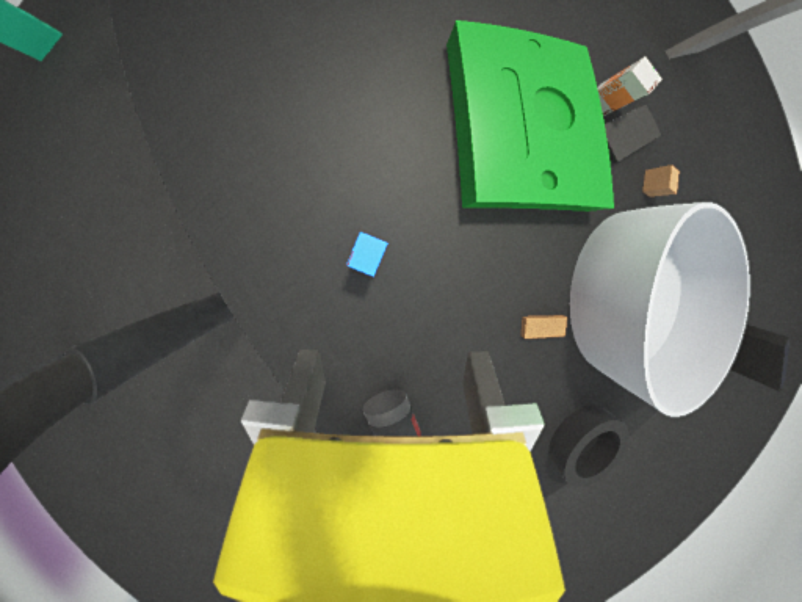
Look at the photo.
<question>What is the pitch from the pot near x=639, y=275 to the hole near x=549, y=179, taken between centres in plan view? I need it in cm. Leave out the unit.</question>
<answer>20.9</answer>
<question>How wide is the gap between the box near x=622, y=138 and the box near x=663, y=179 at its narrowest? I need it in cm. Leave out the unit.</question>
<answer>3.2</answer>
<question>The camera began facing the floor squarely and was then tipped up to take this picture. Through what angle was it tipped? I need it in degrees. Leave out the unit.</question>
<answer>11</answer>
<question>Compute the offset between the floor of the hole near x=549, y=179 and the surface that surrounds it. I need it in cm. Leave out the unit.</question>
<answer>0.8</answer>
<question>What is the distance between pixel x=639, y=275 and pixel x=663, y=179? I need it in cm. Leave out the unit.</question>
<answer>18.7</answer>
